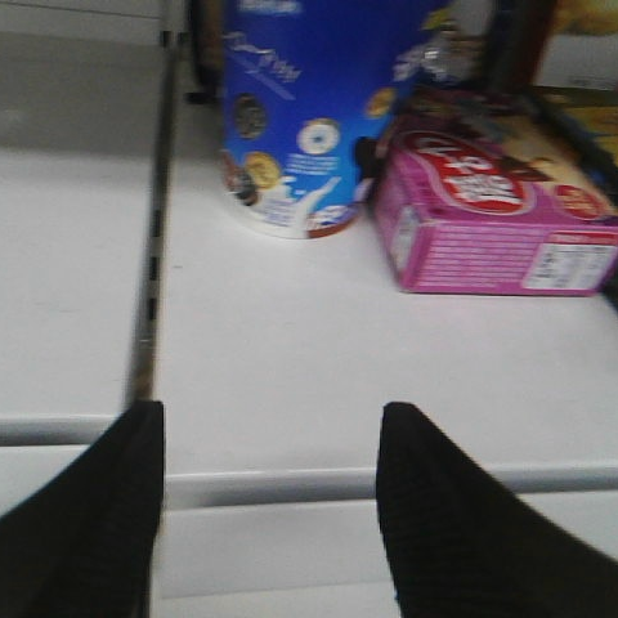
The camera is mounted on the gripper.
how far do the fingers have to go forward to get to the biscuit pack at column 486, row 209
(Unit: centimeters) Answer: ~14.0 cm
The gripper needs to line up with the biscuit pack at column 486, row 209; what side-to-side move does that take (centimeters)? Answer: right 8.4 cm
